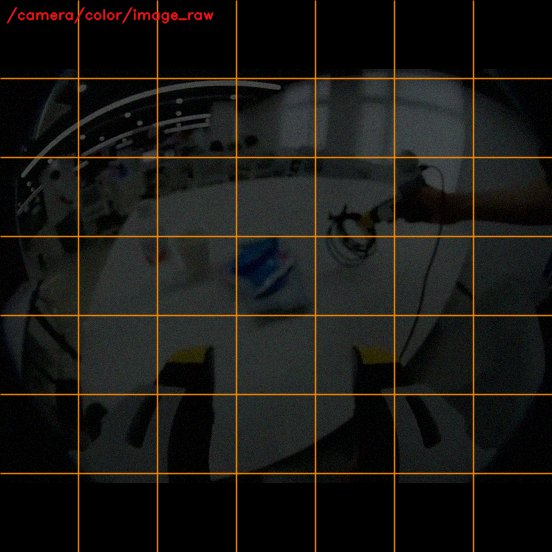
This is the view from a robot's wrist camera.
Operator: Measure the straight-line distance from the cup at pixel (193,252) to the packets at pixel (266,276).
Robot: 5.7 inches.
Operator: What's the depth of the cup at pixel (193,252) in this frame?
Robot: 12.2 inches.
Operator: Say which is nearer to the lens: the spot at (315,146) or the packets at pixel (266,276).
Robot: The packets at pixel (266,276).
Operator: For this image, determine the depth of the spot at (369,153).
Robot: 82.0 inches.
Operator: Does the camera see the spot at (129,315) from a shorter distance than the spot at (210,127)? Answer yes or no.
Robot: Yes.
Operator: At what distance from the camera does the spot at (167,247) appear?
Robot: 11.2 inches.
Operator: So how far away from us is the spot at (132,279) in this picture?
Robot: 13.0 inches.
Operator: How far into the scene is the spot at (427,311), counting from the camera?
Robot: 11.8 inches.
